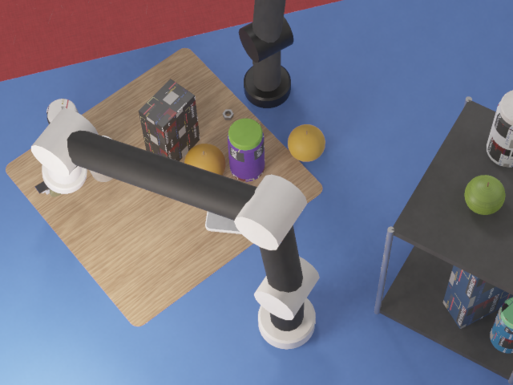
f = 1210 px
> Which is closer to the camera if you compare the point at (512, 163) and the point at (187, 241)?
the point at (512, 163)
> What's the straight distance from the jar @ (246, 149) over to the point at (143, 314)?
0.36 m
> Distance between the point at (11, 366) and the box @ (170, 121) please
0.53 m
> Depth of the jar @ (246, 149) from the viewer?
2.24 m
